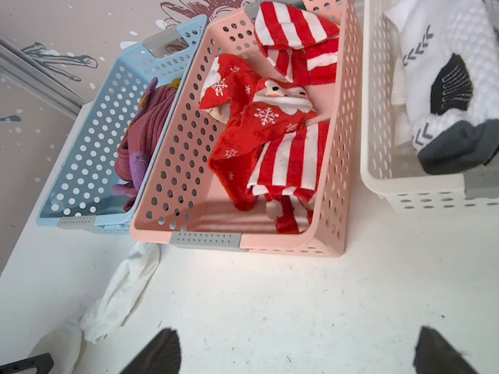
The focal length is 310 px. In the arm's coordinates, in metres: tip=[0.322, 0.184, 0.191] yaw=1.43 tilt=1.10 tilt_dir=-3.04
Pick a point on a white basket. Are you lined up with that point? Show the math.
White basket: at (373, 82)
Where the gripper would land if lowered vertically: (403, 370)
Gap right in the picture ≈ 0.023 m, ignoring height (the point only appears left of the landing spot because of the viewpoint)
Gap up in the picture ≈ 0.198 m
Picture right, in the arm's axes = (cos(yaw), sin(yaw)) = (cos(1.43), sin(1.43)) = (0.140, 0.990)
Picture up, in the arm's axes = (-sin(yaw), cos(yaw)) = (-0.990, 0.140)
Move = gap right × picture right + gap up × picture up = 0.023 × (0.140, 0.990) + 0.198 × (-0.990, 0.140) = (-0.193, 0.050) m
Goal = tip + move = (0.322, 0.184) + (-0.193, 0.050) = (0.129, 0.234) m
Distance to move = √((-0.193)² + 0.050²) = 0.199 m
Lined up (within 0.02 m)? 0.199 ≥ 0.02, so no
